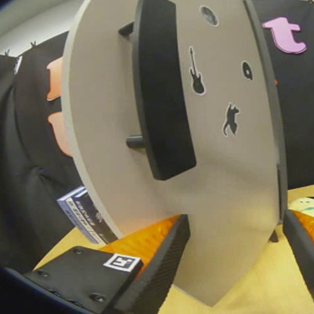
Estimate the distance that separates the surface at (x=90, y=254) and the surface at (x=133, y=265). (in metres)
0.025 m.
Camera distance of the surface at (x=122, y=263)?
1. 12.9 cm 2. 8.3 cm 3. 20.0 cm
2
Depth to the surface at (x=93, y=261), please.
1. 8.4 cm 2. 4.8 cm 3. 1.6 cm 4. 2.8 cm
1
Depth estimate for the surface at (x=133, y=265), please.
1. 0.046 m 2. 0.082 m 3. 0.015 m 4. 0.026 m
2
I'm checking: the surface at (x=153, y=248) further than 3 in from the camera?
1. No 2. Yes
2
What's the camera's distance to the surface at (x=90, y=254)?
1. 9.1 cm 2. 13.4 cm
1
